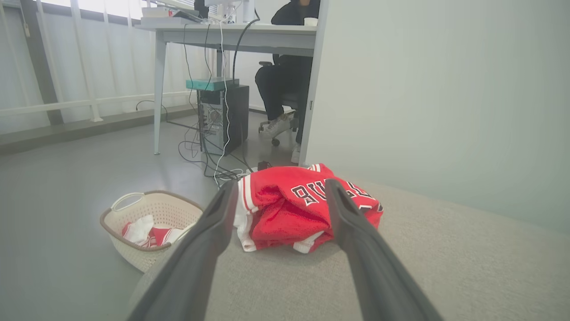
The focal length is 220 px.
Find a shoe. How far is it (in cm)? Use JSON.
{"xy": [279, 124], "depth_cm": 186.6}
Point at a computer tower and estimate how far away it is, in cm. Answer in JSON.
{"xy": [210, 98], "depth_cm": 146.9}
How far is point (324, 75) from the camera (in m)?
0.83
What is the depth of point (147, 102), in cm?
243.6
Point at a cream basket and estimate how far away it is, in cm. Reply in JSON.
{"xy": [175, 212], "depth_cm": 84.6}
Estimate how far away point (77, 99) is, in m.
1.79
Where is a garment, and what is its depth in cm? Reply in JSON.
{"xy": [282, 207], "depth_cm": 30.7}
